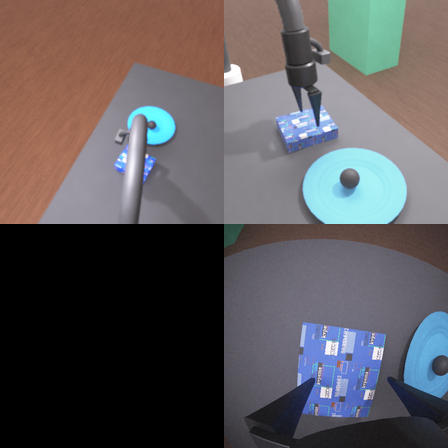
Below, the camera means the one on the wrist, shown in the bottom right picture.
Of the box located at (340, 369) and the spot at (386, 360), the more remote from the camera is the spot at (386, 360).
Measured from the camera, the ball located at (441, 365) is 14 cm away.
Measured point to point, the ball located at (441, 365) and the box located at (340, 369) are 17 cm apart.
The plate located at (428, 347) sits 17 cm from the camera.
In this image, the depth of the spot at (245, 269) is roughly 15 cm.
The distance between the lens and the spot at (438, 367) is 15 cm.
